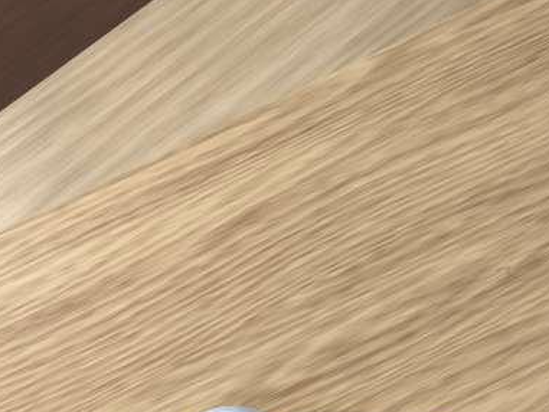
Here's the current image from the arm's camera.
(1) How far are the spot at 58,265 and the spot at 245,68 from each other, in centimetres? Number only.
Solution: 10.5
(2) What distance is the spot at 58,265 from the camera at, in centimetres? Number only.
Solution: 24.9
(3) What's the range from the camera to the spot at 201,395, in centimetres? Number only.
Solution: 23.4
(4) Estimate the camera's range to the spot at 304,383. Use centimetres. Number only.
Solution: 23.4
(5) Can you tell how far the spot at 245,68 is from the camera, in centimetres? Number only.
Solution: 27.3
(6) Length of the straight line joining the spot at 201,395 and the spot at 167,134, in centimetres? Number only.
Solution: 9.9
